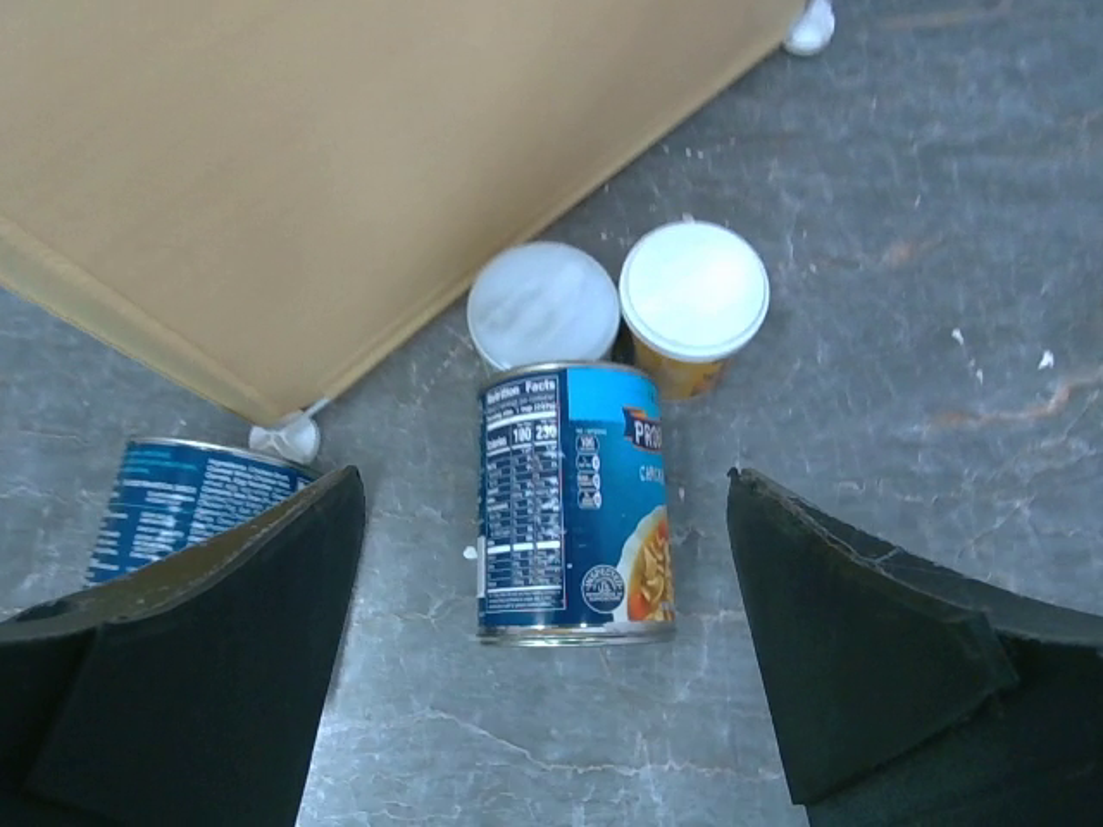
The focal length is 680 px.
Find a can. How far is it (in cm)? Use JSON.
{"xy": [576, 567], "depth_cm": 25.2}
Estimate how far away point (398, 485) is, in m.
0.348
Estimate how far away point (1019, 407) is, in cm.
35.4
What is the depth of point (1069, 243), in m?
0.381
